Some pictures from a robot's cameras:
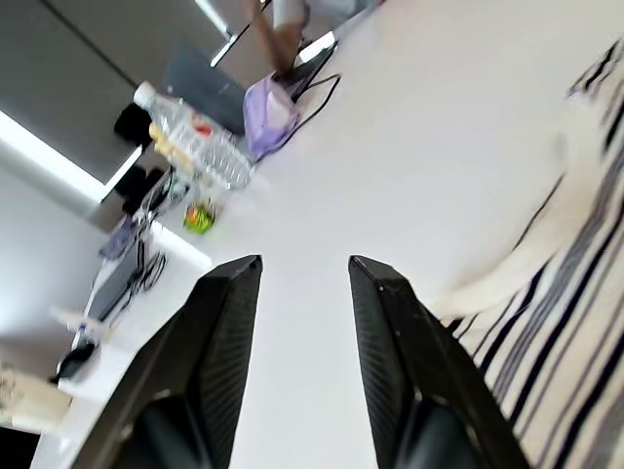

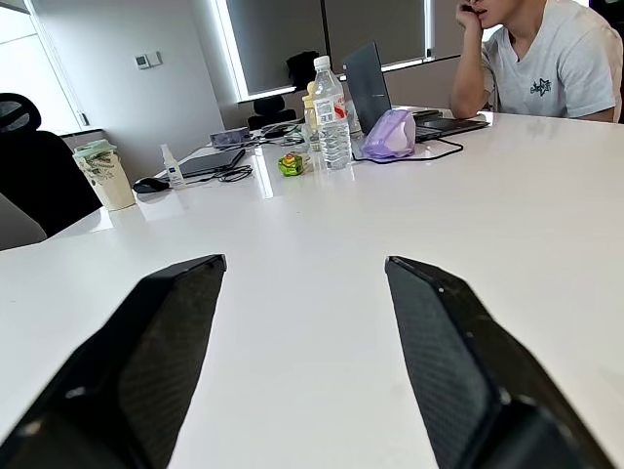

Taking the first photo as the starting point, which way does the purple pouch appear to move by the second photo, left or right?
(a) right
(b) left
a

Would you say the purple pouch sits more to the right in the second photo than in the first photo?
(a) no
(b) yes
b

